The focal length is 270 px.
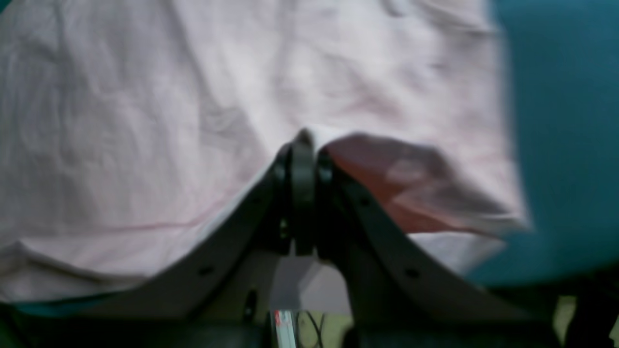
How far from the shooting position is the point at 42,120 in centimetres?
26.9

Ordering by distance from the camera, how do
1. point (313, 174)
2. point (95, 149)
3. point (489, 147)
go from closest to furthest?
point (313, 174) → point (489, 147) → point (95, 149)

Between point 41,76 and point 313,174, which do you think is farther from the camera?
point 41,76

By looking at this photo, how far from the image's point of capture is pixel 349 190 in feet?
0.286

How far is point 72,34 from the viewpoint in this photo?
271 mm

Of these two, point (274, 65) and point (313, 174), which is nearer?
point (313, 174)

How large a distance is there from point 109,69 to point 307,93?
201 mm

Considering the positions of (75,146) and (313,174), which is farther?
(75,146)

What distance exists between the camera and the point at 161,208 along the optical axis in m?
0.232

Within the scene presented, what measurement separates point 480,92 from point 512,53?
0.029m

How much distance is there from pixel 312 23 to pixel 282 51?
3.2 centimetres

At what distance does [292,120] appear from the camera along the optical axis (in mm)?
209

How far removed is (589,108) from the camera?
0.154 meters

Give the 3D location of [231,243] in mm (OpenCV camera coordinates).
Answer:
(-20, 17, 66)

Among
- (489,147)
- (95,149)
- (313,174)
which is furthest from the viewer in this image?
(95,149)

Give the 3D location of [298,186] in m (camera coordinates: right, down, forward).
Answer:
(-0.004, 0.004, 0.092)

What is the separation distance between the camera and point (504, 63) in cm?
17.3

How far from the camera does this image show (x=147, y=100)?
0.241 meters

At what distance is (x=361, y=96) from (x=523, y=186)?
0.121 metres

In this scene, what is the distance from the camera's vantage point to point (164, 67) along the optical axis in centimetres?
23.8

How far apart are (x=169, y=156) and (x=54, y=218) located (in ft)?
0.451

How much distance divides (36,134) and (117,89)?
0.357ft

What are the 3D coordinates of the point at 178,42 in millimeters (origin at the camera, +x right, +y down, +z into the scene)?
(-118, -118, 237)
